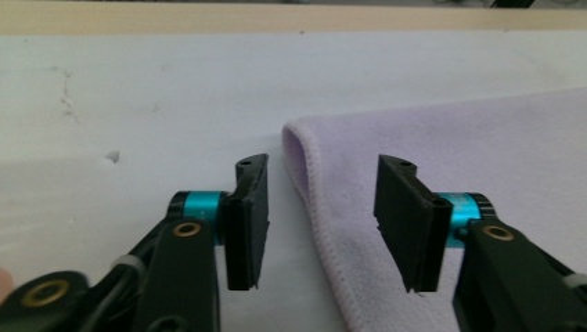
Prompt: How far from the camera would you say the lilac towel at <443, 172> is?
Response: 16.1 centimeters.

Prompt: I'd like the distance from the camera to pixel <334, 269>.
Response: 11.7 centimeters.

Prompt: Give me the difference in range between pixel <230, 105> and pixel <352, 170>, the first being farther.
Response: 2.4 centimeters.

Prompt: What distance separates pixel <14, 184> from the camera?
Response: 11.8 centimeters.

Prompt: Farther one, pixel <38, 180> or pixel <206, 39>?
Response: Pixel <206, 39>.

